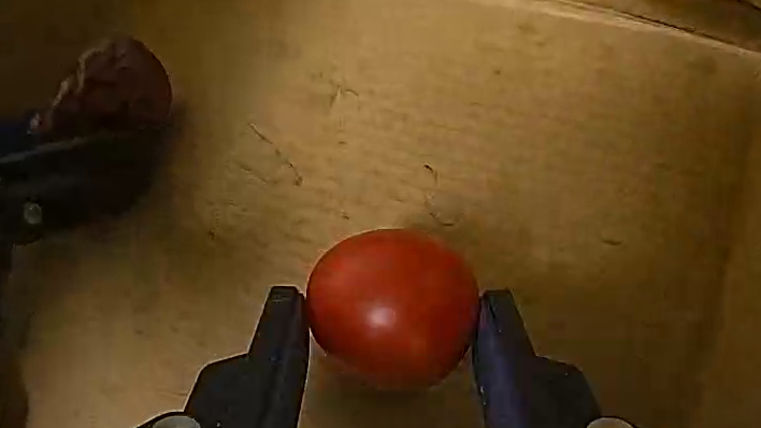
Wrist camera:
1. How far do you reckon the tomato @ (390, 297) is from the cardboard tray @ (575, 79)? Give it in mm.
about 71 millimetres
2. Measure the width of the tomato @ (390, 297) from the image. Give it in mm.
about 30 millimetres
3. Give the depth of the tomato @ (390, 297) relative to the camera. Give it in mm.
about 106 millimetres
